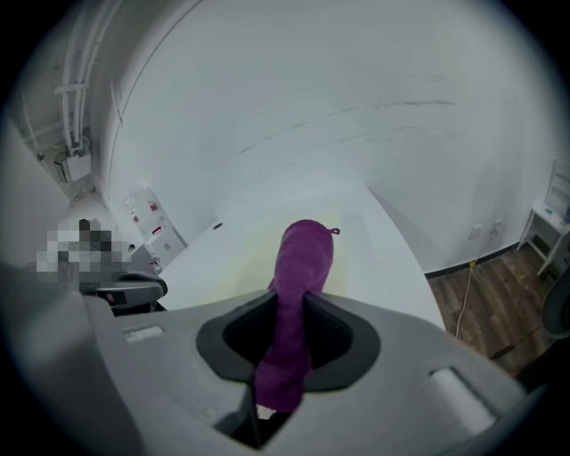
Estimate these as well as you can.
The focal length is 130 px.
Does pixel (299,316) appear closer to the camera than pixel (240,162) in this picture? True or false?
True
Checking: how far is pixel (397,133) from my camera right now?
38.7 centimetres
Using depth, how far is pixel (282,266) from pixel (223,109)?
77.8 centimetres
Estimate the true distance between pixel (323,264) and pixel (171,272).
66.9 centimetres
